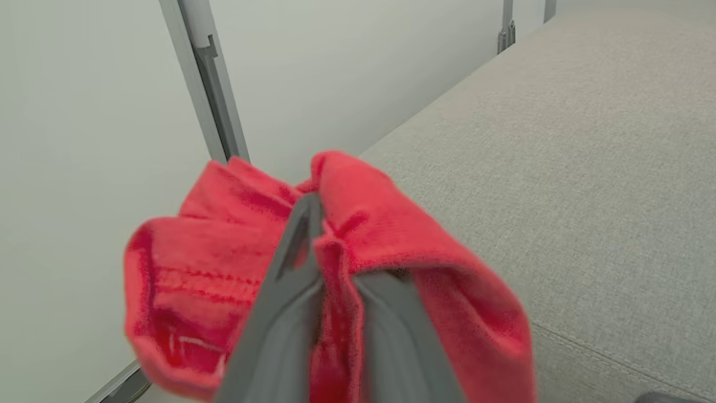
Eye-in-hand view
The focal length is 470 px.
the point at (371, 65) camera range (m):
1.013
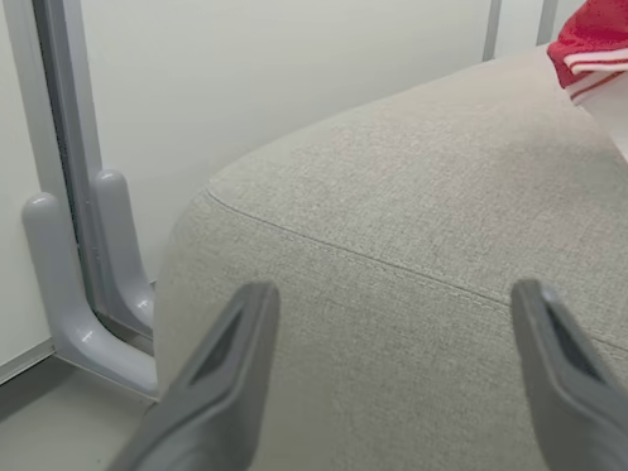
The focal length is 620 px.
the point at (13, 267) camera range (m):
0.650
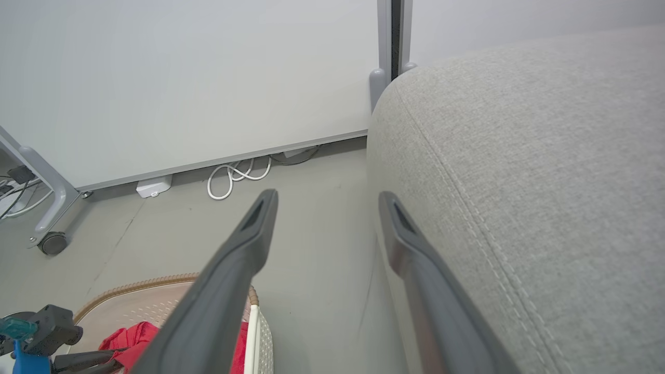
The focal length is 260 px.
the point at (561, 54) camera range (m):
0.248
